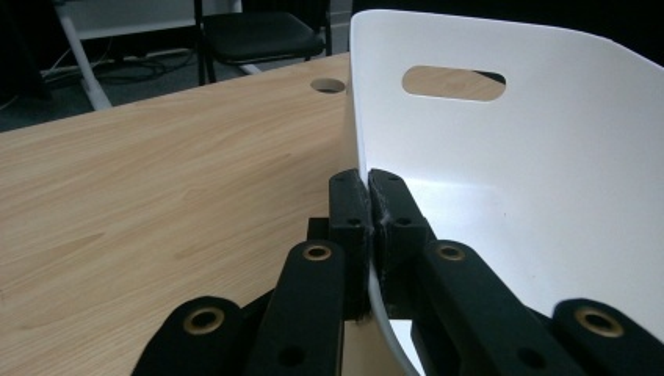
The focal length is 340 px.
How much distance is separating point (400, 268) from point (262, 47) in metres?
1.079

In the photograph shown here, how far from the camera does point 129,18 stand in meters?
1.550

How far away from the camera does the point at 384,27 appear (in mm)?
235

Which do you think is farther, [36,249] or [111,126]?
[111,126]

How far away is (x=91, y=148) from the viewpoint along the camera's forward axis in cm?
33.7

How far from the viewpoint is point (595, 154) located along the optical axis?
235 mm

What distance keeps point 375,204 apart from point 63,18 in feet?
5.948

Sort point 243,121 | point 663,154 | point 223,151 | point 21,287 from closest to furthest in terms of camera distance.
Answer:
point 663,154 < point 21,287 < point 223,151 < point 243,121

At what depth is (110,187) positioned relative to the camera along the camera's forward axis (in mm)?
298

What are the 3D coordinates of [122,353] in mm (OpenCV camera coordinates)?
(-121, 96, 196)

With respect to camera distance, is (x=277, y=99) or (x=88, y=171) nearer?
(x=88, y=171)

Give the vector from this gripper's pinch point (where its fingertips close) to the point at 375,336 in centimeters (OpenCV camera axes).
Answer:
(0.0, 2.5, -4.0)

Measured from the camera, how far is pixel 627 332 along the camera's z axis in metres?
0.053

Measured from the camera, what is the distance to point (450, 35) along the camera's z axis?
0.241 meters

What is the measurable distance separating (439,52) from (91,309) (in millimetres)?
293

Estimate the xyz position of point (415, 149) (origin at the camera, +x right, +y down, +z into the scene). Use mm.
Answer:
(73, -34, 297)

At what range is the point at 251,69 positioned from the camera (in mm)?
1809

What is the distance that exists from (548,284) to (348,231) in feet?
0.767

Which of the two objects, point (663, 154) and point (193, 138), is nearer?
point (663, 154)

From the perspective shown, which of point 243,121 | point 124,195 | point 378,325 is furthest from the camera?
point 243,121

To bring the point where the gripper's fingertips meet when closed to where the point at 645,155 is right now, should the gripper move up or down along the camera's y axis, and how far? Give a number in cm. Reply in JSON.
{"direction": "up", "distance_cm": 2.7}

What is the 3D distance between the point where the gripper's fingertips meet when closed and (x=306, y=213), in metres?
0.181

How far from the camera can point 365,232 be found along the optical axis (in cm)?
7.6

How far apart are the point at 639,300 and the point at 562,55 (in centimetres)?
17.0

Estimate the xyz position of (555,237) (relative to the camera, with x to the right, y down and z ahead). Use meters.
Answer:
(0.171, 0.037, 0.258)

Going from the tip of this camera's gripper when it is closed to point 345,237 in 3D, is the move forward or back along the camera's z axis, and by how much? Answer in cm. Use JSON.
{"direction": "back", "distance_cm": 3.8}

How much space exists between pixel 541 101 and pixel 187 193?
11.93 inches
